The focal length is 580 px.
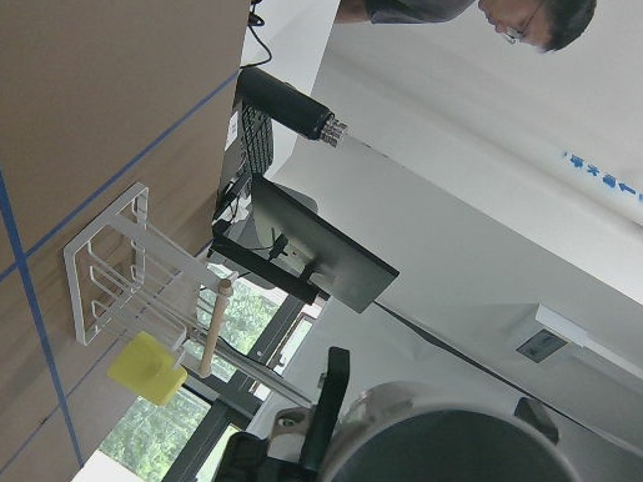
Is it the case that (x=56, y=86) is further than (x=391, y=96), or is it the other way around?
(x=391, y=96)

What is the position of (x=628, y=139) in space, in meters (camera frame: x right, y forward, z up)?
(1.368, 2.638, 0.453)

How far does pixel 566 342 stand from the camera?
8.375 feet

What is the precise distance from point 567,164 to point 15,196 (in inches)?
93.05

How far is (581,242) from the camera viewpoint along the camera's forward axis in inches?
94.90

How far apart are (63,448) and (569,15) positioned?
1.456 m

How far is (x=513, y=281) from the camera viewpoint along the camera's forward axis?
2550 mm

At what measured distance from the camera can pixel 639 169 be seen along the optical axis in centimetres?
269.9

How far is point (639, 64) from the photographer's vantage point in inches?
95.24

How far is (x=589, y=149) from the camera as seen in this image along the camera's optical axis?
2757mm

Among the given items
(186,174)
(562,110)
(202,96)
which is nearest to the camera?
(202,96)

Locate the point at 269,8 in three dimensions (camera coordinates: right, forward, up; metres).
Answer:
(-0.095, 1.057, 0.419)

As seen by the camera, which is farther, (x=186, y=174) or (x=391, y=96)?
(x=391, y=96)

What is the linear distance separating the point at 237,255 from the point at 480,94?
1905mm

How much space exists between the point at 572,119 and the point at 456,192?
75.5 centimetres

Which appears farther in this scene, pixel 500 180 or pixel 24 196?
pixel 500 180

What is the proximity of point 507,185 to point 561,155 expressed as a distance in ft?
0.813

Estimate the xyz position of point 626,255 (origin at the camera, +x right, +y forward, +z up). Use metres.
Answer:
(1.256, 2.428, -0.060)

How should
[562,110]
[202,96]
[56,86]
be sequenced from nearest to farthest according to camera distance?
[56,86] < [202,96] < [562,110]

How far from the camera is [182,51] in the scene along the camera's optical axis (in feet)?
2.079

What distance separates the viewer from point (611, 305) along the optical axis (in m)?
2.398

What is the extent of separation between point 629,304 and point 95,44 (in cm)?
238.1

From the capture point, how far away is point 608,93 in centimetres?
255.1
